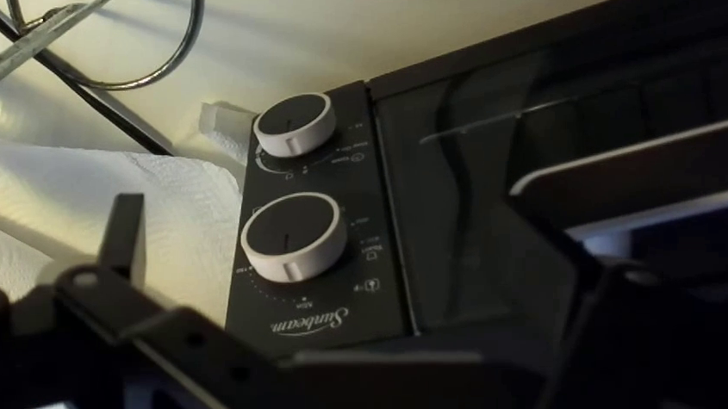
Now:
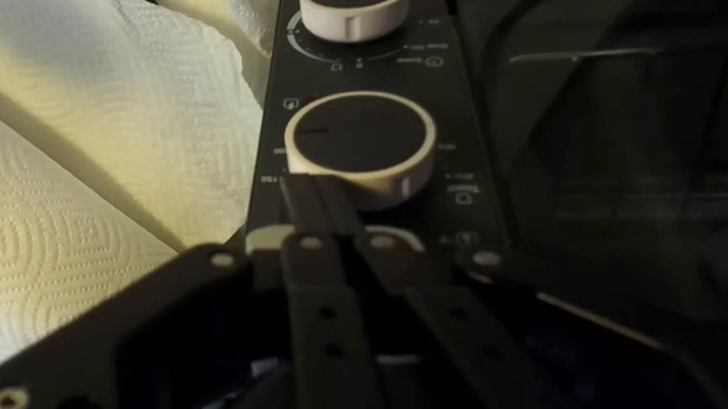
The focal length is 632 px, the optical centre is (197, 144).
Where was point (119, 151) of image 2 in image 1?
[167, 272]
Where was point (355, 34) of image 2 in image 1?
[297, 149]
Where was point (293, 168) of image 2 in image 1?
[250, 259]
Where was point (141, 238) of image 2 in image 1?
hidden
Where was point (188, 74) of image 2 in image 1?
[202, 200]
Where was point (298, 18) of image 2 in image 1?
[260, 144]
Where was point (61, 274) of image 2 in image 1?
hidden
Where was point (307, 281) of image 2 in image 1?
on the gripper
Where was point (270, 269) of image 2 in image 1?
on the gripper
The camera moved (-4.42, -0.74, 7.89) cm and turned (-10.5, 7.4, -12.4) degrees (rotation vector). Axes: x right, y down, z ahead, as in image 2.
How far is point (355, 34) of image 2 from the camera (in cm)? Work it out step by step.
In image 1: (297, 149)
Lens distortion: small
Corrected for the turn = (297, 149) rotated by (10.5, -7.4, 12.4) degrees = (225, 46)
Parallax in x = 225 − 355 = -130 px
Pixels from centre = 225 − 197 = 28 px
Depth = (focal length × move right − pixels from centre × move ahead) ÷ parallax = (632 × (-4.42) − 28 × 7.89) ÷ (-130) = (-2793.44 − 220.92) ÷ (-130) = -3014.36 ÷ (-130) = 23.2 cm
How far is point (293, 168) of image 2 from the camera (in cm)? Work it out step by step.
In image 1: (250, 259)
Lens distortion: small
Corrected for the turn = (250, 259) rotated by (10.5, -7.4, 12.4) degrees = (155, 142)
Parallax in x = 155 − 293 = -138 px
Pixels from centre = 155 − 197 = -42 px
Depth = (focal length × move right − pixels from centre × move ahead) ÷ parallax = (632 × (-4.42) − (-42) × 7.89) ÷ (-138) = (-2793.44 − (-331.38)) ÷ (-138) = -2462.06 ÷ (-138) = 17.8 cm
